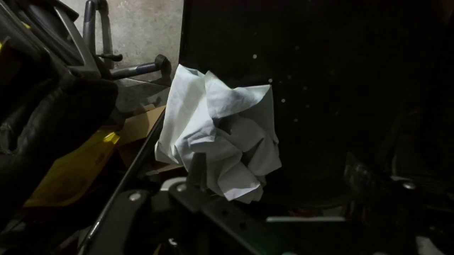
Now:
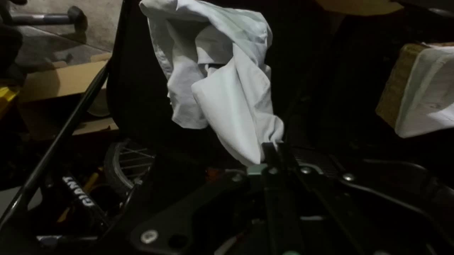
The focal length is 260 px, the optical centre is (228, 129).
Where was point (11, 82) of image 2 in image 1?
[115, 128]
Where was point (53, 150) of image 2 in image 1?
[118, 194]
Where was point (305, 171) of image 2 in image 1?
on the gripper
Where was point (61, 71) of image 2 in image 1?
[150, 113]
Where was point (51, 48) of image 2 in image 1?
[145, 94]
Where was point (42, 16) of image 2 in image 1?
[135, 68]
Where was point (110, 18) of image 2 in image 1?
hidden
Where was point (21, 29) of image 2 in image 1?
[122, 82]
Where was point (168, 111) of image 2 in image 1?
hidden
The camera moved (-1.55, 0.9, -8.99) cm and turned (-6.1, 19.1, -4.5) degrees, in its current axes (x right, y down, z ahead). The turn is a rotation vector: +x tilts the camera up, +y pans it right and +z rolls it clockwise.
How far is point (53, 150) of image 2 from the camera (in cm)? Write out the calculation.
In image 1: (118, 194)
Lens distortion: small
Without the rotation = (118, 194) rotated by (6.1, -19.1, 4.5) degrees = (-7, 162)
Parallax in x = -7 − 53 = -60 px
Pixels from centre = -7 − 228 = -235 px
Depth = (focal length × move right − pixels from centre × move ahead) ÷ parallax = (260 × (-1.55) − (-235) × (-8.99)) ÷ (-60) = (-403 − 2112.65) ÷ (-60) = -2515.65 ÷ (-60) = 41.9 cm
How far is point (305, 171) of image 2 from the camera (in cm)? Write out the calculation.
In image 1: it moves with the camera, so can't triangulate
Estimated depth ≈ 12.8 cm
